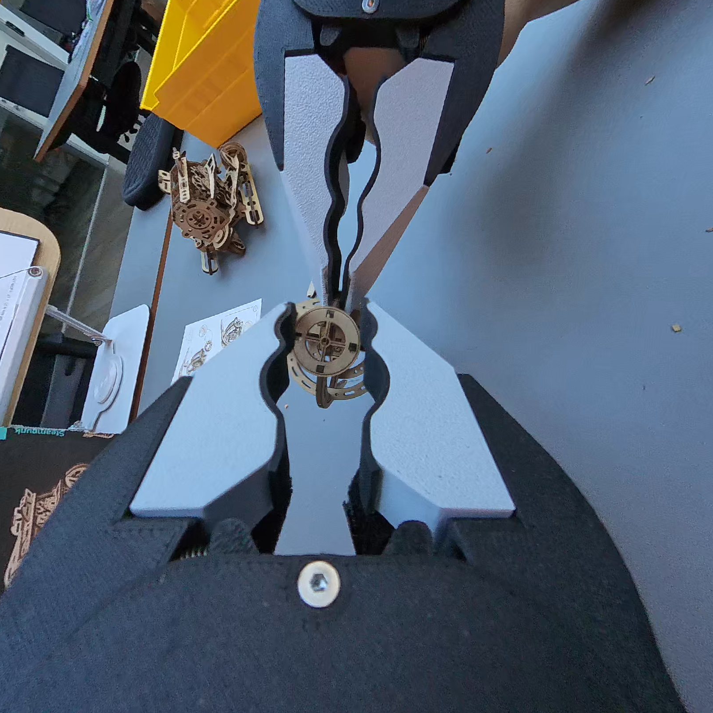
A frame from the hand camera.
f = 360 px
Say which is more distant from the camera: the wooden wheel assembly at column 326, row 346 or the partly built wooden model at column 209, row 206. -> The partly built wooden model
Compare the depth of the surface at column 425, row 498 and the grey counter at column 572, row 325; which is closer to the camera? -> The surface at column 425, row 498
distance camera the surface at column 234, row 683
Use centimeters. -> 4.3 cm
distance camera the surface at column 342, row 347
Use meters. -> 0.150 m
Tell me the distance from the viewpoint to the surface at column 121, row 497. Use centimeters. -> 6.4 cm
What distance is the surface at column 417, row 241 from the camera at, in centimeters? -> 25.8 cm
